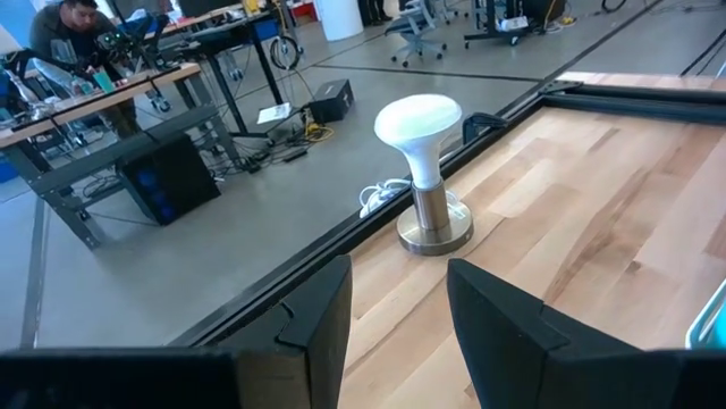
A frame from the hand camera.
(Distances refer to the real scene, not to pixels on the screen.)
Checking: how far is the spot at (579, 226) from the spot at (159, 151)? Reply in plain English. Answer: roughly 250.0 centimeters
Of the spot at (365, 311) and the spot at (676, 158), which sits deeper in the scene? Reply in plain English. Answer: the spot at (676, 158)
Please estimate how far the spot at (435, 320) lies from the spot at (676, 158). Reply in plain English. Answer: My estimate is 40.4 centimeters.
